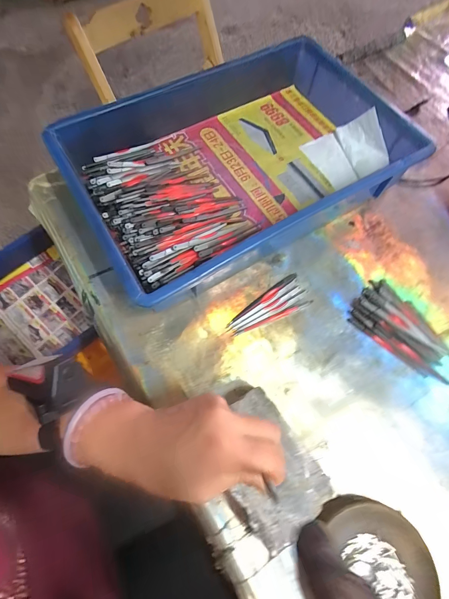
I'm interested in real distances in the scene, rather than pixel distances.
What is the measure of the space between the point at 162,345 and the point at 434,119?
58.7 cm

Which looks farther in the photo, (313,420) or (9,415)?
(313,420)

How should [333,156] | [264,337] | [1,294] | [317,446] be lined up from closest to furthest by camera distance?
[317,446]
[264,337]
[333,156]
[1,294]

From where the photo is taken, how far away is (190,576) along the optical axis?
1.198ft

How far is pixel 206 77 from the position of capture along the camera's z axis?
42.9 centimetres

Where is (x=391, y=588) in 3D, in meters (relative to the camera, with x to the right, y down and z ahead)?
(0.150, 0.260, 0.270)

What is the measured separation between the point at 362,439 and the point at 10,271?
0.768 metres

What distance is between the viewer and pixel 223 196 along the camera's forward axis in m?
0.424

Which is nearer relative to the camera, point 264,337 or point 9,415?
point 9,415

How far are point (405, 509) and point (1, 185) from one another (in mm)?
1597

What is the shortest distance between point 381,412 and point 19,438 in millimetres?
353

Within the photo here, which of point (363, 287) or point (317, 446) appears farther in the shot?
point (363, 287)

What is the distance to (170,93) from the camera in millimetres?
423

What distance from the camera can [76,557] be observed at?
0.308m

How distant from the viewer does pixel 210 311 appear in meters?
0.372

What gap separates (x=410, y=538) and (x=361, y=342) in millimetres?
190

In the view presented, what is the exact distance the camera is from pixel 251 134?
0.477 meters

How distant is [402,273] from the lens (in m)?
0.397

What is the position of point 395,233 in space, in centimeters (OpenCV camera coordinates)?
(24.1, -9.3, 42.3)

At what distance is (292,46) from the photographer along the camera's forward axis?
0.470 meters

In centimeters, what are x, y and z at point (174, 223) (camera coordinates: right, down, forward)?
(-6.2, -9.4, 37.1)

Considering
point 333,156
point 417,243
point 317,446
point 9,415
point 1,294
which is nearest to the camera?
point 9,415

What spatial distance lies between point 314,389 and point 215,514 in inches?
6.31
